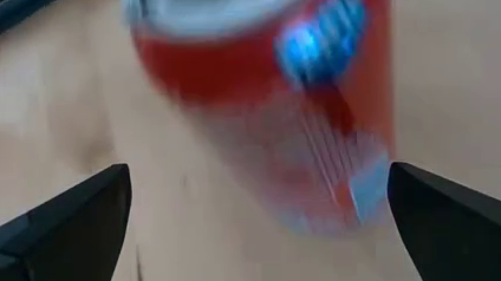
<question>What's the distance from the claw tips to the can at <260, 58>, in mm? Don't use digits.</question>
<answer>Forty millimetres.</answer>
